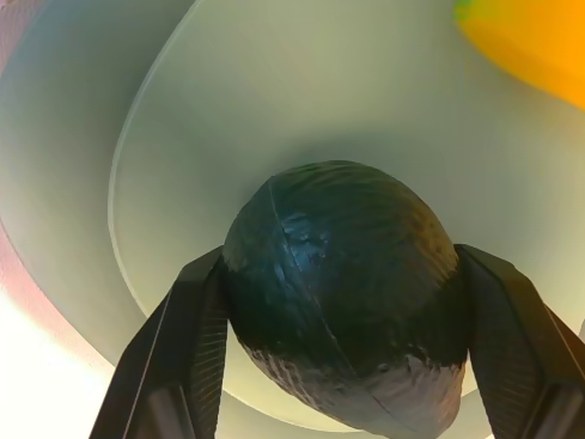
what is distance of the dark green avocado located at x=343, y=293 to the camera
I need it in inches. 3.6 inches.
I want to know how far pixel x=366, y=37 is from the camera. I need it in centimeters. 12.5 centimeters.
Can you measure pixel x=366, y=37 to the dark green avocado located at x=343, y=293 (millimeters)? 71 millimeters.
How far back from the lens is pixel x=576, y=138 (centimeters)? 14.4 centimeters.
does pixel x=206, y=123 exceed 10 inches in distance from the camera No.
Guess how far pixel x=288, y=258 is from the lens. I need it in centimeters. 9.6 centimeters.
